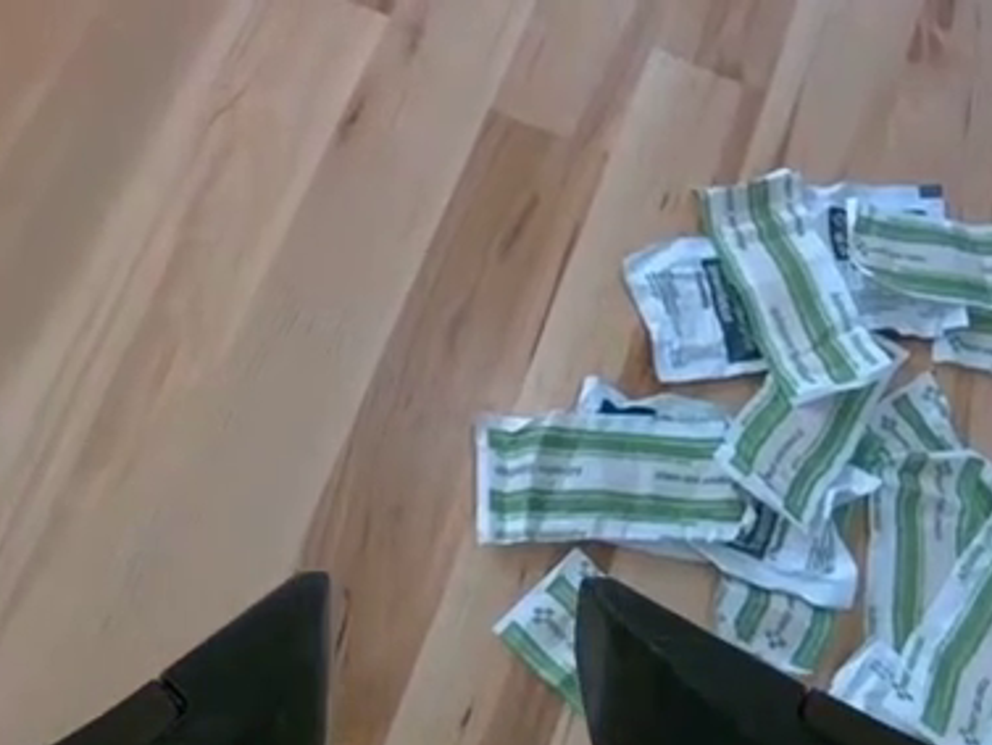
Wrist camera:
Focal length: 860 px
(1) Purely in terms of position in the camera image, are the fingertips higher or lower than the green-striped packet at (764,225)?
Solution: lower
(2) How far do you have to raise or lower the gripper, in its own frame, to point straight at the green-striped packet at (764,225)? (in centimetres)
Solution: up: 3.9 centimetres
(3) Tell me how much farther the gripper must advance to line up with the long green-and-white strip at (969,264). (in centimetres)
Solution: 19.9 centimetres
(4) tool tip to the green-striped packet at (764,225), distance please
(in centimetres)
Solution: 23.4 centimetres
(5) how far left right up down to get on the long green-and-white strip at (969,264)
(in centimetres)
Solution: right: 18.9 centimetres; up: 2.7 centimetres
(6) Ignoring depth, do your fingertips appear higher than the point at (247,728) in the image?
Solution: yes
